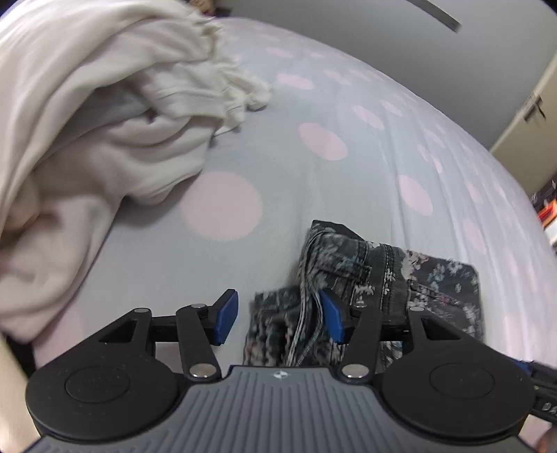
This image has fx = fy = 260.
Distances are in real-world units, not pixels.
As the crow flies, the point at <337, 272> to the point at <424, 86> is 1.81 m.
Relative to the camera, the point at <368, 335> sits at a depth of 0.08 m.
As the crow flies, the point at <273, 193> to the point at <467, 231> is 0.32 m.
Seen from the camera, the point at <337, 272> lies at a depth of 0.17 m.
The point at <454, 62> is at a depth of 1.15 m.
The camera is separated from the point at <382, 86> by 0.66 m.
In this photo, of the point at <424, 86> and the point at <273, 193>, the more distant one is the point at <424, 86>.
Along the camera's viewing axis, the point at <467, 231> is 0.34 m out.
